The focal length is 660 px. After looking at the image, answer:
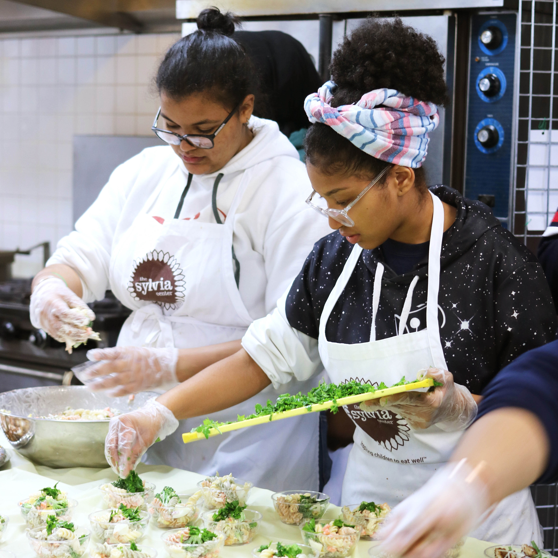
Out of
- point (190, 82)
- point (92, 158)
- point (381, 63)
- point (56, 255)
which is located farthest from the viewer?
point (92, 158)

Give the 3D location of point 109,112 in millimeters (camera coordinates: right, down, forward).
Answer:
(-1008, -992, 3942)

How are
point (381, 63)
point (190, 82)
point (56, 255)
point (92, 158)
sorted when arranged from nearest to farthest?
point (381, 63) < point (190, 82) < point (56, 255) < point (92, 158)

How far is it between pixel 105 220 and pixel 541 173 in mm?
1460

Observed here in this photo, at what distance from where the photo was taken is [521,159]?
2239 mm

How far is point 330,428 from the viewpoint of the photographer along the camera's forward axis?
7.31ft

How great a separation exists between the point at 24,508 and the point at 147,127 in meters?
2.79

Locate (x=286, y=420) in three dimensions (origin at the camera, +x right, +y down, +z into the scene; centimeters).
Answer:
(2, 41, 191)

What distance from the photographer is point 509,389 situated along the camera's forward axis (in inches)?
26.2

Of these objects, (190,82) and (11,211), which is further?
(11,211)

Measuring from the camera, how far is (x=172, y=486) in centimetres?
161

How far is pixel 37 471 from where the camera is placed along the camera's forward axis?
1721 millimetres

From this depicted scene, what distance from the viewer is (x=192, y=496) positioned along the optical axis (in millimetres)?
1478

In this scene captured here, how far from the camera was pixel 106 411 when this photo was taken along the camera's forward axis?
1.83 meters

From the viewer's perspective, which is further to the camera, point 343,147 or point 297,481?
point 297,481

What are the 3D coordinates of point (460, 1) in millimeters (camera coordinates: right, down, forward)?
(625, -954, 2273)

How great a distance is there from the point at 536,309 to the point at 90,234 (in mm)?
1419

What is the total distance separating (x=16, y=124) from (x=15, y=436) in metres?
3.07

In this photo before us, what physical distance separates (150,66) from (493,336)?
2.97 meters

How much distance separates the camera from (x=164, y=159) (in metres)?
2.14

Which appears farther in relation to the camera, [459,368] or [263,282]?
[263,282]

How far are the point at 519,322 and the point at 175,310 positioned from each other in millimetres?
1006

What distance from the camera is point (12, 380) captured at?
3.26 meters
